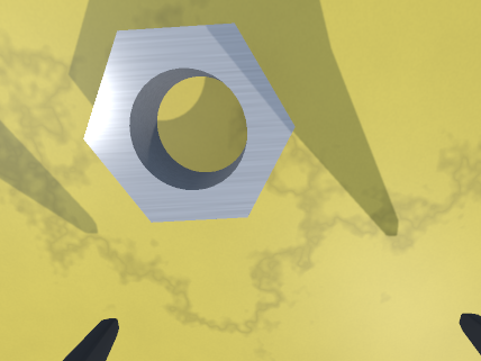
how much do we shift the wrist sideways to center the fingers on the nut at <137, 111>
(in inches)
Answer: left: 1.3in
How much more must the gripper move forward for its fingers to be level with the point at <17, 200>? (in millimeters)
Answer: ~26mm
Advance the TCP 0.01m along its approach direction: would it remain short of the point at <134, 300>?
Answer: yes
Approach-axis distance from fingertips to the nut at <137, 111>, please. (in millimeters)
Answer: ~9mm
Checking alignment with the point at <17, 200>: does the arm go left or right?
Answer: left
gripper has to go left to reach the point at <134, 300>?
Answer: yes
